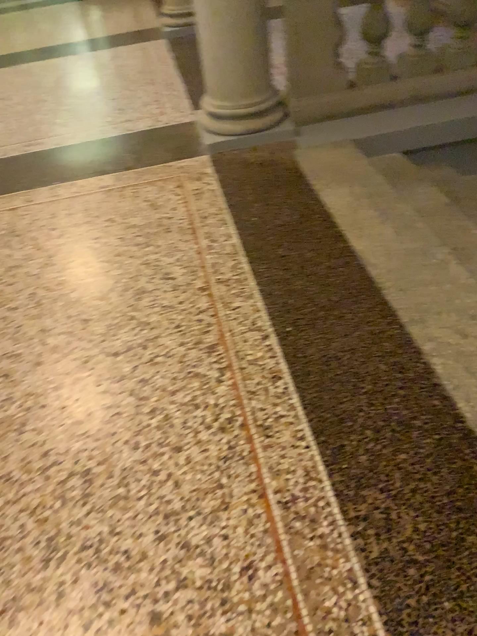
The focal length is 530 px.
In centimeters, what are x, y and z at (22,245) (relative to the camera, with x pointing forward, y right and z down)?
(263, -108, -33)

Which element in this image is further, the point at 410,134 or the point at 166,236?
the point at 410,134

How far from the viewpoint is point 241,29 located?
2828mm

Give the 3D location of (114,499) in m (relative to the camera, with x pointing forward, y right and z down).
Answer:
(1.52, -0.36, 0.54)

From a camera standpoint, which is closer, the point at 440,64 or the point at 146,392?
the point at 146,392

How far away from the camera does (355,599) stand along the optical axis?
1.25m

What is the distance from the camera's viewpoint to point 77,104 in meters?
4.17

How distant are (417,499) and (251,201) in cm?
172

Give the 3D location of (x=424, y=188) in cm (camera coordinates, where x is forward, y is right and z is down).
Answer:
(287, 102, -67)

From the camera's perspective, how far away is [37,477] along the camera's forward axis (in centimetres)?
160

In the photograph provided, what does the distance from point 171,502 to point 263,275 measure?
1043 millimetres

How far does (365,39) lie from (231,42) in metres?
0.93

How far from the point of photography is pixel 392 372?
68.7 inches

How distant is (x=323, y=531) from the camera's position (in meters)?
1.38

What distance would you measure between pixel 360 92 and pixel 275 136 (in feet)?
1.99

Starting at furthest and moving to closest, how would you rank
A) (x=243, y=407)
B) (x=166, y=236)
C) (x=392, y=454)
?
(x=166, y=236) → (x=243, y=407) → (x=392, y=454)

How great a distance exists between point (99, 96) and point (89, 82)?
468mm

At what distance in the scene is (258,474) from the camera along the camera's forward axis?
1.53 meters

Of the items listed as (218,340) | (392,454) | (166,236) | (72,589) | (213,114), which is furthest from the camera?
(213,114)

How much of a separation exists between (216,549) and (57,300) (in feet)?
4.32

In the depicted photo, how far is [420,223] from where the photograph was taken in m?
2.42

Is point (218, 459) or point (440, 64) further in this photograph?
point (440, 64)

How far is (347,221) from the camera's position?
2.46m
